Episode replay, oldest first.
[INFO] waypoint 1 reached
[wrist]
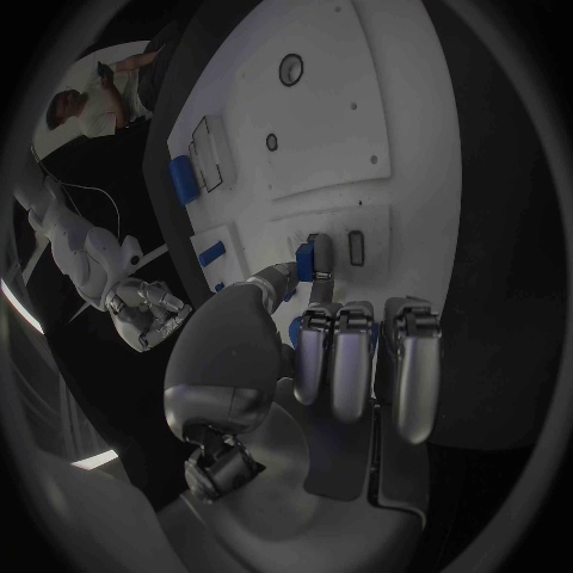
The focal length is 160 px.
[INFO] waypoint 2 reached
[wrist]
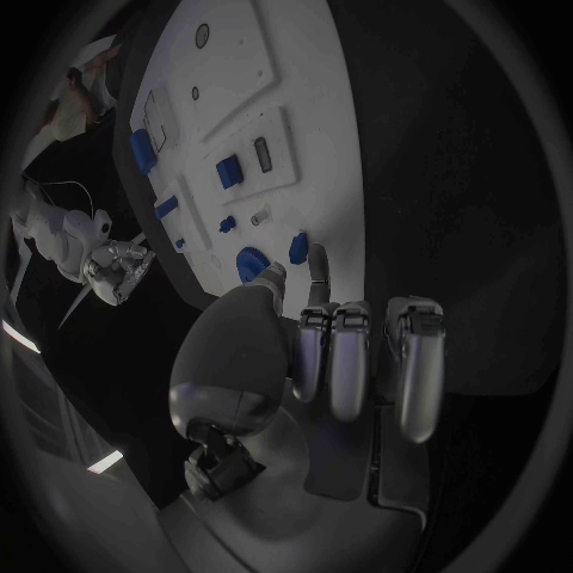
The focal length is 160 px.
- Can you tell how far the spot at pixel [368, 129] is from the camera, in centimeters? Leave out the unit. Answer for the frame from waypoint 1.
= 7.6
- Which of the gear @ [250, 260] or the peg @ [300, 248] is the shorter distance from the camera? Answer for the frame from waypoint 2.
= peg
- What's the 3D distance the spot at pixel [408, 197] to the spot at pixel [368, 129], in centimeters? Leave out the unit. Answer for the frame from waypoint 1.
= 4.5
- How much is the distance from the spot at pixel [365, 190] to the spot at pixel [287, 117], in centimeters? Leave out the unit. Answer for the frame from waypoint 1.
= 7.5
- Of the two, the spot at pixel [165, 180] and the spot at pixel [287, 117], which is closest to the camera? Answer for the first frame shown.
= spot at pixel [287, 117]
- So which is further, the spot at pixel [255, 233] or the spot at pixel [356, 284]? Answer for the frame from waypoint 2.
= spot at pixel [255, 233]
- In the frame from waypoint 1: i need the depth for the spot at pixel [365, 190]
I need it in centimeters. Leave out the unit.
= 10.3
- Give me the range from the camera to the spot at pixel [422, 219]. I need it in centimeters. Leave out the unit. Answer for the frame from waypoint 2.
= 9.8
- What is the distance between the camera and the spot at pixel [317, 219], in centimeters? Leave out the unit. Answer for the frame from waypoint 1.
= 12.9
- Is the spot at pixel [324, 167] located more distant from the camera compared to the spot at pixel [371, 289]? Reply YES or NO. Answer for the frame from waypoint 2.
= NO
